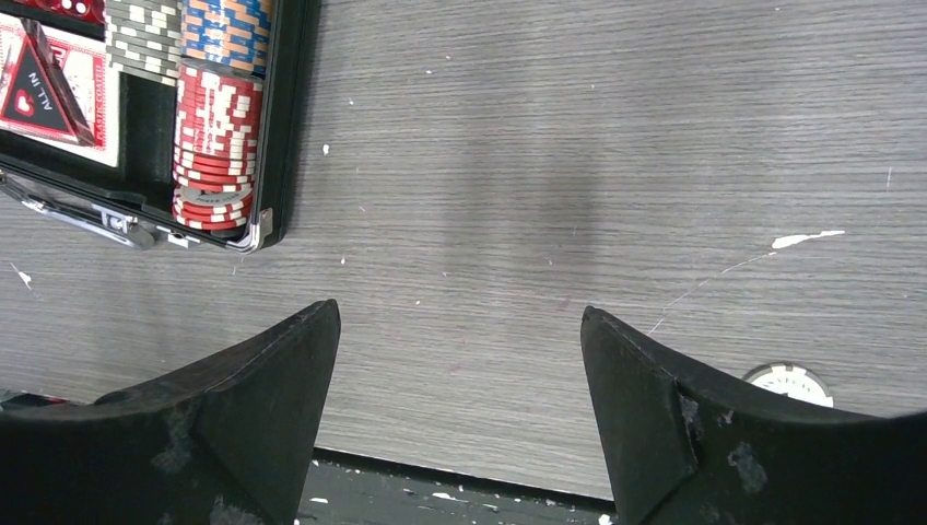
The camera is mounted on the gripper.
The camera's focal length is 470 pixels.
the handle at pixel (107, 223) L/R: Left
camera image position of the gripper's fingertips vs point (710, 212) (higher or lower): Lower
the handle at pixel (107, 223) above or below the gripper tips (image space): Above
